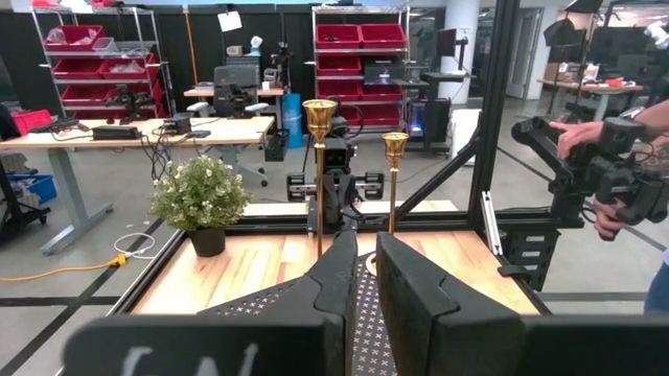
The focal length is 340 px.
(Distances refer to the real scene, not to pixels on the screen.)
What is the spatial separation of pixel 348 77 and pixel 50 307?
3.715m

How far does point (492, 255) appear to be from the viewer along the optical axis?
2.470 ft

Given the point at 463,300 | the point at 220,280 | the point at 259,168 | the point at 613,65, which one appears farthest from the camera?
the point at 613,65

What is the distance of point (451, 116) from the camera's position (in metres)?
4.476

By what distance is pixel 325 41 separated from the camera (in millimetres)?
4253

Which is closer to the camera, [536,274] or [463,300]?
[463,300]

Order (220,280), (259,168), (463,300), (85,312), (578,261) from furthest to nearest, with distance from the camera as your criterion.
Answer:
(259,168), (578,261), (85,312), (220,280), (463,300)

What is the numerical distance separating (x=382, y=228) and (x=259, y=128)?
5.915 ft

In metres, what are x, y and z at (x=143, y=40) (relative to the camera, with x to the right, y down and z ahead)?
(-2.364, -1.851, 4.093)

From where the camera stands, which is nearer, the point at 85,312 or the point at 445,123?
the point at 85,312

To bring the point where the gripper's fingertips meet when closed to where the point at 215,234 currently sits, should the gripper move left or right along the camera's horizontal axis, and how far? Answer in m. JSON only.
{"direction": "left", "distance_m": 0.272}

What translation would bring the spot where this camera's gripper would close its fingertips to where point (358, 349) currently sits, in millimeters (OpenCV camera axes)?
(12, 146, 243)

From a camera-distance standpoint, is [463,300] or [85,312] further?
[85,312]

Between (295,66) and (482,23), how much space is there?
2.596 m

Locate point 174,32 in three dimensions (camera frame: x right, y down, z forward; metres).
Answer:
(-1.982, -1.930, 4.074)

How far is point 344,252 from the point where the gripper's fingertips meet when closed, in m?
0.023

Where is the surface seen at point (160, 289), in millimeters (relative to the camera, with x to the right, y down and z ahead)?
(-340, 189, 646)

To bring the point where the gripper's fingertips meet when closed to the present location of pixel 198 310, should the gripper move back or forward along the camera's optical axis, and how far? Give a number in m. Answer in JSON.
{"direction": "forward", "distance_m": 0.484}

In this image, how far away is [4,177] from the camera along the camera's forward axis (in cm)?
256.9

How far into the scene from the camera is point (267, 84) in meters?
3.836

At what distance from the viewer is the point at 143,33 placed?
160.37 inches

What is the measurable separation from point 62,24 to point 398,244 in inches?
214.67

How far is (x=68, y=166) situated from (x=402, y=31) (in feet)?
12.822

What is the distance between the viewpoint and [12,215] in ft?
8.805

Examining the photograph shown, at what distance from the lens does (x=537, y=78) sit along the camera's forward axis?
16.585ft

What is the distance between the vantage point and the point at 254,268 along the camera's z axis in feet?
2.325

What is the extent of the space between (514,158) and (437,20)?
87.23 inches
